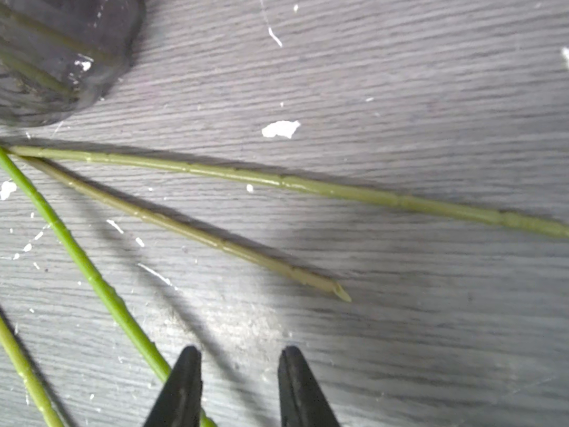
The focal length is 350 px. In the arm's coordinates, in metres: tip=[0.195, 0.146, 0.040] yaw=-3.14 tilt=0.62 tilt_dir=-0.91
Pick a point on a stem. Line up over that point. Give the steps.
Stem: pixel (112, 301)
Going straight down, the gripper lands at: (277, 317)
Error right in the image ≈ -0.066 m
Error up in the image ≈ -0.001 m
Image right, in the arm's axes = (cos(yaw), sin(yaw)) = (cos(-3.14), sin(-3.14)) = (-1.000, -0.002)
Image up, in the arm's axes = (-sin(yaw), cos(yaw)) = (0.002, -1.000)
Move = error right × image right + error up × image up = -0.066 × (-1.000, -0.002) + (-0.001) × (0.002, -1.000) = (0.066, 0.001) m
New position = tip + move = (0.195, 0.146) + (0.066, 0.001) = (0.261, 0.147) m
Distance to move = √(0.066² + 0.001²) = 0.066 m
Lined up before moving (within 0.02 m)? 0.066 ≥ 0.02, so no
